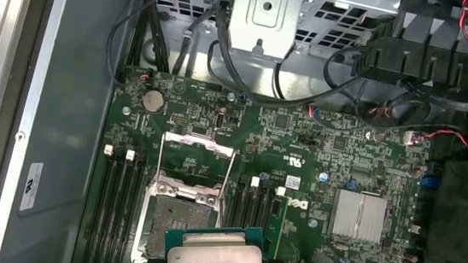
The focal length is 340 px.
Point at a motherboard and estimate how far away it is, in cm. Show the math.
Location: (194, 156)
Edge pixels: (91, 180), (410, 250)
Apparent span = sqrt((410 - 91)^2 + (250 - 180)^2) = 327 px
Physical span: about 30.4 cm
Distance from the camera = focal length * physical span / apparent span = 340 * 30.4 / 327 = 31.6 cm
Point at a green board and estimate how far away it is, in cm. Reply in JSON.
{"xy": [283, 148], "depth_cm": 32.0}
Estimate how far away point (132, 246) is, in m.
0.31
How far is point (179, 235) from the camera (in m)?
0.16
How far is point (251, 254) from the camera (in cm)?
15.3
